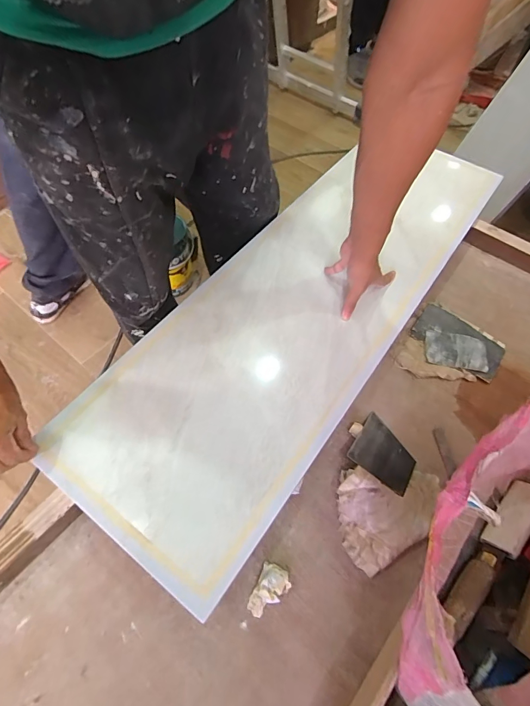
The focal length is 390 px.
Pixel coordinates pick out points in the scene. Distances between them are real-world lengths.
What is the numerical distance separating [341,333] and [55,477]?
1.536 feet

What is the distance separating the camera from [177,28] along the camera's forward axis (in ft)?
1.353

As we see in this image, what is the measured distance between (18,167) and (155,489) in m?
0.783

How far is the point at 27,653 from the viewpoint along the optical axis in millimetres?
457

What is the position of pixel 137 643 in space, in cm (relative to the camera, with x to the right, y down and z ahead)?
(-15.4, 35.1, 46.7)

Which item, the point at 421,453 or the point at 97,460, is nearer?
the point at 97,460

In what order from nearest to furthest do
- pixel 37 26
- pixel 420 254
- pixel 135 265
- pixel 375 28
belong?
pixel 37 26, pixel 135 265, pixel 420 254, pixel 375 28

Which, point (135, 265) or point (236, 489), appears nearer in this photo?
point (236, 489)

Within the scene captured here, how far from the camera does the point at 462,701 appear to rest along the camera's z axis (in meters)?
0.278

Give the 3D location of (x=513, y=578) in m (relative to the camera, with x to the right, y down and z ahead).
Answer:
(0.291, 0.264, 0.452)

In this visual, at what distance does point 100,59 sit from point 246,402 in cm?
43.9

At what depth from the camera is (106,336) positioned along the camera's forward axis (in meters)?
1.094

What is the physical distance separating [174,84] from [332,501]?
577 mm

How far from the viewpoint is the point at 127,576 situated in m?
0.505

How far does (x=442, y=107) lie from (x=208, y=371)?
1.417ft

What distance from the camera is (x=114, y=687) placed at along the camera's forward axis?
44.6cm

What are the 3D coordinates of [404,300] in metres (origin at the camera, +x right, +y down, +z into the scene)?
(0.243, -0.092, 0.676)

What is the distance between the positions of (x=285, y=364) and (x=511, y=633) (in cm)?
40.4

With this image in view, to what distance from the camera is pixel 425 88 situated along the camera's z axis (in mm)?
326

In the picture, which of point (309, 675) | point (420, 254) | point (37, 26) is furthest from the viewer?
point (420, 254)

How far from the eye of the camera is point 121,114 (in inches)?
17.18

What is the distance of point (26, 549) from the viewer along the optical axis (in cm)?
49.3
